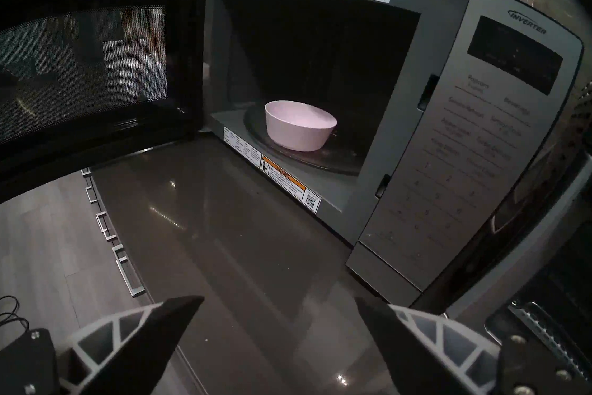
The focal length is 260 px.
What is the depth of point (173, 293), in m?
0.264
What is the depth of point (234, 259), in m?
0.309
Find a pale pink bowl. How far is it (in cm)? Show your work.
Pixel: (300, 127)
Edges: (265, 117), (329, 135)
Apparent span = √((329 - 265)² + (135 - 117)²) = 66 px
Physical span ≈ 10.1 cm
Distance from the camera = focal length × physical span / apparent span = 260 × 10.1 / 66 = 39.8 cm
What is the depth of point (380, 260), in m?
0.268
